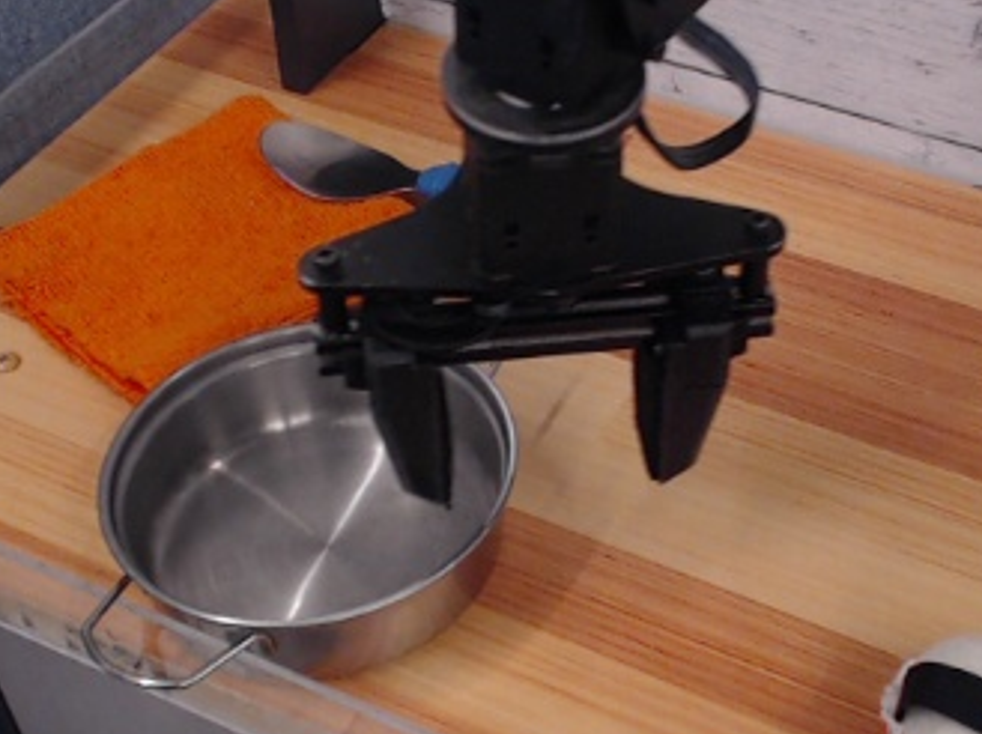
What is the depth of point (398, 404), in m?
0.389
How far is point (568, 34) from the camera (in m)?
0.325
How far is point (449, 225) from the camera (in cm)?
38.5
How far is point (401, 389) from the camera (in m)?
0.386
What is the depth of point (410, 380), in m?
0.384
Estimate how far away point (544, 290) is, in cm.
37.3
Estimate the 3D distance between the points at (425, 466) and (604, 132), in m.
0.102
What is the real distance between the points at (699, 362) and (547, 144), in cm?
7.6
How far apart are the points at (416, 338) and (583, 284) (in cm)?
3.8
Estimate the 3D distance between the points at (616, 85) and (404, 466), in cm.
10.8
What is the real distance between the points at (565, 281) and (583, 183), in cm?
2.6
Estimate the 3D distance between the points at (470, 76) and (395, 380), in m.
0.072
